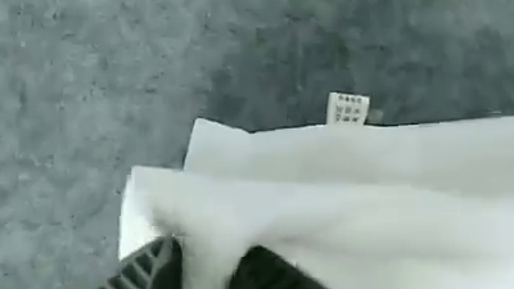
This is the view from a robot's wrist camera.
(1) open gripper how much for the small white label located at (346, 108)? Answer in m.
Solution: 0.011
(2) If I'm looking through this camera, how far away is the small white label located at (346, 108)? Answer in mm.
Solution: 215
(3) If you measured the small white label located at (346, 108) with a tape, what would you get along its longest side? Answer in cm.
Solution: 1.6
